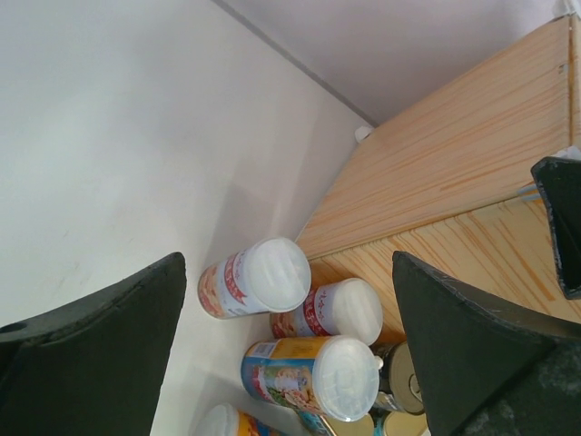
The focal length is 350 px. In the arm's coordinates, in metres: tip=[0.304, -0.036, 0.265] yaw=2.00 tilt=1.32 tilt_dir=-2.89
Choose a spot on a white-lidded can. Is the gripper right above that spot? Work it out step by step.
White-lidded can: pixel (265, 277)
Going straight down, the gripper lands at: (146, 319)
Error right in the image ≈ 0.067 m
Error up in the image ≈ 0.028 m
Image right, in the arm's axes = (cos(yaw), sin(yaw)) = (cos(2.00), sin(2.00)) = (-0.416, 0.909)
Image up, in the arm's axes = (-sin(yaw), cos(yaw)) = (-0.909, -0.416)
Move = error right × image right + error up × image up = 0.067 × (-0.416, 0.909) + 0.028 × (-0.909, -0.416) = (-0.053, 0.049) m
Goal = tip + move = (0.304, -0.036) + (-0.053, 0.049) = (0.251, 0.013) m
Distance to move = √((-0.053)² + 0.049²) = 0.072 m
Lined up (within 0.02 m)? 0.072 ≥ 0.02, so no
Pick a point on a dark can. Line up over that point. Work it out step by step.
Dark can: pixel (398, 395)
Going straight down, the gripper lands at: (146, 319)
Error right in the image ≈ 0.225 m
Error up in the image ≈ -0.071 m
Image right, in the arm's axes = (cos(yaw), sin(yaw)) = (cos(2.00), sin(2.00)) = (-0.416, 0.909)
Image up, in the arm's axes = (-sin(yaw), cos(yaw)) = (-0.909, -0.416)
Move = error right × image right + error up × image up = 0.225 × (-0.416, 0.909) + (-0.071) × (-0.909, -0.416) = (-0.029, 0.234) m
Goal = tip + move = (0.304, -0.036) + (-0.029, 0.234) = (0.275, 0.198) m
Distance to move = √((-0.029)² + 0.234²) = 0.236 m
Lined up before the move (within 0.02 m)? 0.236 ≥ 0.02, so no
